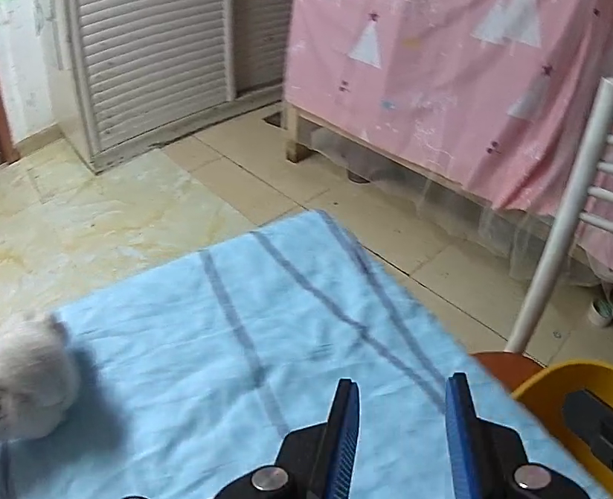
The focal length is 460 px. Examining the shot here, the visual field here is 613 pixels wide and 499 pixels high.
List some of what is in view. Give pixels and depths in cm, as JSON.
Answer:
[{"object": "blue striped cloth", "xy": [249, 339], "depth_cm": 26.7}]

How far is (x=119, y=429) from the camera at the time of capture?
8.76 inches

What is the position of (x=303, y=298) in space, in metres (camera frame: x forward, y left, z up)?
(0.292, 0.002, -0.031)

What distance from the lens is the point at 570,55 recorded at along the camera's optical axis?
0.968 meters

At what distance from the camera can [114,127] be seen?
184.6 centimetres

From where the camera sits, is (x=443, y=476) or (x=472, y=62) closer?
(x=443, y=476)

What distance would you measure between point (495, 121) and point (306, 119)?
0.789m

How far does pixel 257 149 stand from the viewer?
1.999 metres

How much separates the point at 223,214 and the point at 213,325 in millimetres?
1402

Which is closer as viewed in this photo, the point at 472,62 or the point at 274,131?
the point at 472,62

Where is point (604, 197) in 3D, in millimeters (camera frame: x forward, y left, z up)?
(477, -364, 71)

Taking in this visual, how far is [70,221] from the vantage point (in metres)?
1.642

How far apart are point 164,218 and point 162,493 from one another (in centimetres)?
152.6

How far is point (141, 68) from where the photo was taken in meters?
1.786

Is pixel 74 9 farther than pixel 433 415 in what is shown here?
Yes

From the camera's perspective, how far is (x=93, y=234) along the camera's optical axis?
1.580 metres

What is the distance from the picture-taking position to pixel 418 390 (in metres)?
0.237

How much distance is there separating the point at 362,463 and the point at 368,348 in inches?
2.86
